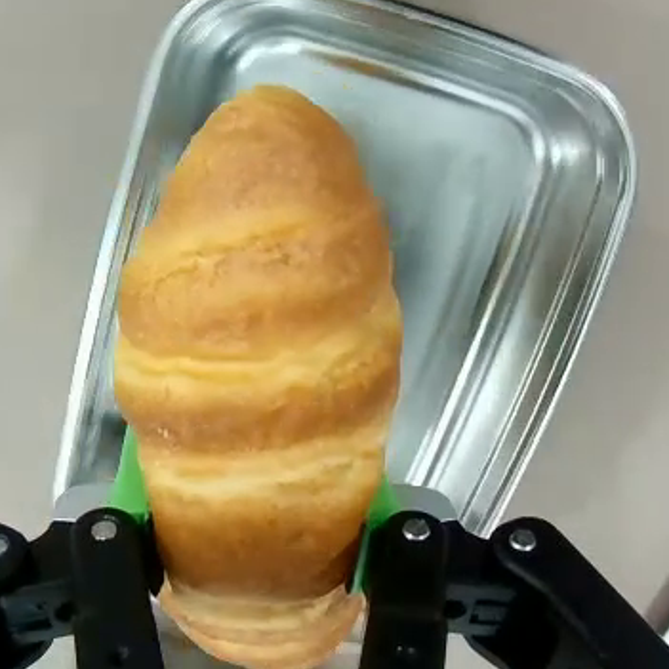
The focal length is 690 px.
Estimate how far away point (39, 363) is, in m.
0.25
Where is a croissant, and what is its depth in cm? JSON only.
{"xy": [256, 344], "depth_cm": 9.8}
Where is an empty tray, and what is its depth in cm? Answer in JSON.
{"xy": [509, 218], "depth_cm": 21.0}
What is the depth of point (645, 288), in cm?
21.3
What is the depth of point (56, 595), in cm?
9.0
